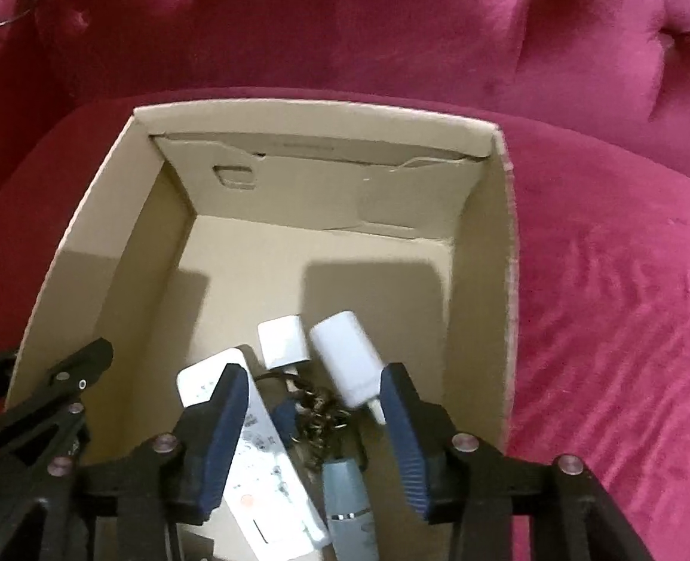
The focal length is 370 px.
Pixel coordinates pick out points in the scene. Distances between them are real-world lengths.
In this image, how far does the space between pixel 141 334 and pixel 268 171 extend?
0.473 feet

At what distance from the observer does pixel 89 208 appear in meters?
0.163

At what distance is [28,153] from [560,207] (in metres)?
0.674

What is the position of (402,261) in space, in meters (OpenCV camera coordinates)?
(0.042, -0.014, 0.263)

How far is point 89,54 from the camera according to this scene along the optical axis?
354 millimetres

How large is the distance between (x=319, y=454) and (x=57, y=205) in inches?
14.76

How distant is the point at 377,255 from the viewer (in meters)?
0.266

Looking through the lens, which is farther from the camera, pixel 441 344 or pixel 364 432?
pixel 441 344

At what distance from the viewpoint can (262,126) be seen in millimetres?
189

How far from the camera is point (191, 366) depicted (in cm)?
21.2

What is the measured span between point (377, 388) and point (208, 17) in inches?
16.03

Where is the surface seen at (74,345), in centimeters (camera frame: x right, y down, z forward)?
(-14.5, 3.6, 15.8)

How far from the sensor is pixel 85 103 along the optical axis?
42.4cm

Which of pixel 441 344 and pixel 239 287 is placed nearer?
pixel 441 344

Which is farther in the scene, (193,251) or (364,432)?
(193,251)

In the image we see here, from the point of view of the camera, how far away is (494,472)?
0.067 metres

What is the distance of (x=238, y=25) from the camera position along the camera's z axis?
0.320m

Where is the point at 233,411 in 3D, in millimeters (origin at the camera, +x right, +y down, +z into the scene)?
(-30, 36, 94)

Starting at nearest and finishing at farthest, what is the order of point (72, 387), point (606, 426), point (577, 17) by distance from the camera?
point (72, 387) → point (606, 426) → point (577, 17)

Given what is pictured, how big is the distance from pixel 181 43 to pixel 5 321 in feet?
1.220

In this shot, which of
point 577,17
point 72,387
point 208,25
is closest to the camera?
point 72,387

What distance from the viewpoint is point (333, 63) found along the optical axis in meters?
0.347

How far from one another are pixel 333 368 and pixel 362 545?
0.105 metres
